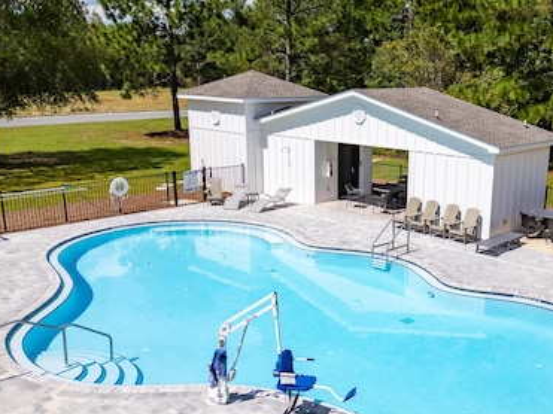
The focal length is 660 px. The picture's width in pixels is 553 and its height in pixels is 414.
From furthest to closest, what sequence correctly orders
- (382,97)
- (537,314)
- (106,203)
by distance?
(106,203) > (382,97) > (537,314)

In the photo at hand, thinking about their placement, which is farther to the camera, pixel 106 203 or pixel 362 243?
pixel 106 203

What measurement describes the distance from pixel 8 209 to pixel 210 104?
862 cm

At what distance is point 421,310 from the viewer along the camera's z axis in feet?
51.6

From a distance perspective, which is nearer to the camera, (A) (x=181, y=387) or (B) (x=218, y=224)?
(A) (x=181, y=387)

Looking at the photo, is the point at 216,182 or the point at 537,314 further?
the point at 216,182

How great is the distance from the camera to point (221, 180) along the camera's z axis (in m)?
25.8

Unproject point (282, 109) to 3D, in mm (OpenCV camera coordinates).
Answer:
(285, -3935, 27025)

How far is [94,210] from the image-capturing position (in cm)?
2500

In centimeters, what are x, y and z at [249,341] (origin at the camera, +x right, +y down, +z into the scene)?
(-59, 303, 1464)

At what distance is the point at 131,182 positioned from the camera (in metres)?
30.9

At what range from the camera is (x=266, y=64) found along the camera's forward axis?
1790 inches

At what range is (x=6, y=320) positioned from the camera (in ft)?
47.7

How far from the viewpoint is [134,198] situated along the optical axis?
26943mm

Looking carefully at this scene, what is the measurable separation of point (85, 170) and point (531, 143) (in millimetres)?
23471

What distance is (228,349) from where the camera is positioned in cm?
1428

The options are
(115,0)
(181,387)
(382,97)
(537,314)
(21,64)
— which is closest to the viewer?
(181,387)

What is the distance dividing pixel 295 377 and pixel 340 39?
38407 mm

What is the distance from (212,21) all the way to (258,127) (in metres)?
22.3

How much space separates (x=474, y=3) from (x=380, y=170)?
11104 mm

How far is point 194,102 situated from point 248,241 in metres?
8.59

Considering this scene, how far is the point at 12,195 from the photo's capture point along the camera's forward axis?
22.4m

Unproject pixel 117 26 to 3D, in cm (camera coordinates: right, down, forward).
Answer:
(-1038, -1185, 4539)
